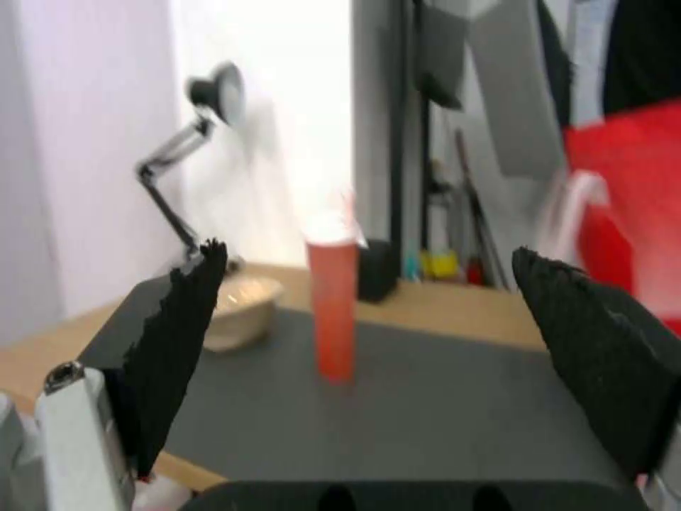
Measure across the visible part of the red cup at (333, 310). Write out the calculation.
Actual size ≈ 6.2 cm
Edge pixels: (313, 311), (353, 310)
Size in the image = √((353 − 313)² + (311 − 310)²) = 40 px
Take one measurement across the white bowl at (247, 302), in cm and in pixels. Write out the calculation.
Actual size ≈ 15.1 cm
Edge pixels: (233, 348), (255, 277)
Size in the image = √((255 − 233)² + (348 − 277)²) = 74 px
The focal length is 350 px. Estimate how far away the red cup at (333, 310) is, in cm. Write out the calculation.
Distance = focal length × actual size ÷ size in the image = 350 × 6.2 ÷ 40 = 54.2 cm
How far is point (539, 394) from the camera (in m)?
0.493
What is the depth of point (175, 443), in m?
0.449
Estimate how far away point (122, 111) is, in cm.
116.5
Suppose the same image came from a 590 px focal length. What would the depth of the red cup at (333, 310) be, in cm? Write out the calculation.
Distance = focal length × actual size ÷ size in the image = 590 × 6.2 ÷ 40 = 91.5 cm
